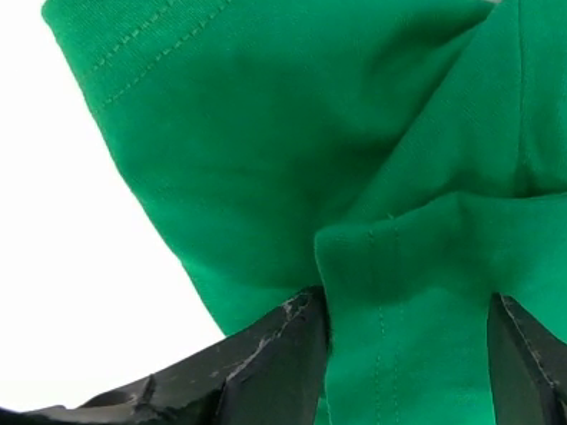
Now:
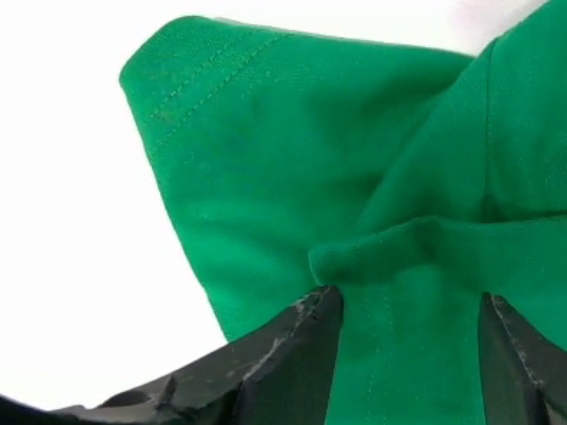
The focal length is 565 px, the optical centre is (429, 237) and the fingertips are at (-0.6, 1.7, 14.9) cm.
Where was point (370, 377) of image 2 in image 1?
[377, 359]
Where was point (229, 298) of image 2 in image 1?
[209, 270]
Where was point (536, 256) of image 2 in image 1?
out of view
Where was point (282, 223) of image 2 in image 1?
[270, 194]
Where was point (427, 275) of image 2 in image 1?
[447, 254]
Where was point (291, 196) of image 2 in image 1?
[280, 163]
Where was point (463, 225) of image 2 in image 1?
[493, 201]
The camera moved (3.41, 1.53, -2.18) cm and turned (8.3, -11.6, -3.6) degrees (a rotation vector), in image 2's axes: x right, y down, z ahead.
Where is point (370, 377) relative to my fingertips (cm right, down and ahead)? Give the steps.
Same point in image 1: (377, 359)
Lens distortion: small
With the camera's turn undone = (377, 359) rotated by (-8.3, 11.6, 3.6) degrees = (482, 448)
Disparity in x = 482 - 370 = 112 px
Pixels from centre = 482 - 429 = 53 px
Depth = (focal length * move right - pixels from centre * move ahead) / disparity = (565 * 3.41 - 53 * (-2.18)) / 112 = (1926.65 - (-115.54)) / 112 = 2042.19 / 112 = 18.2 cm
Right of the camera = (x - centre x) * depth / focal length = (370 - 429) * 18.2 / 565 = -1.9 cm
Down from the camera = (y - centre y) * depth / focal length = (377 - 237) * 18.2 / 565 = 4.5 cm
Offset = (right, down, depth) - fingertips = (-1.9, 4.5, 18.2) - (-0.6, 1.7, 14.9) = (-1.3, 2.8, 3.3) cm
Between the fingers? no
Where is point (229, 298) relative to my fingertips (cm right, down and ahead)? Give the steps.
Same point in image 1: (209, 270)
Lens distortion: small
With the camera's turn undone = (209, 270) rotated by (-8.3, 11.6, 3.6) degrees = (326, 339)
Disparity in x = 326 - 229 = 97 px
Pixels from centre = 326 - 429 = -103 px
Depth = (focal length * move right - pixels from centre * move ahead) / disparity = (565 * 3.41 - (-103) * (-2.18)) / 97 = (1926.65 - 224.54) / 97 = 1702.11 / 97 = 17.5 cm
Right of the camera = (x - centre x) * depth / focal length = (229 - 429) * 17.5 / 565 = -6.2 cm
Down from the camera = (y - centre y) * depth / focal length = (298 - 237) * 17.5 / 565 = 1.9 cm
Offset = (right, down, depth) - fingertips = (-6.2, 1.9, 17.5) - (-0.6, 1.7, 14.9) = (-5.6, 0.2, 2.6) cm
Between the fingers? no
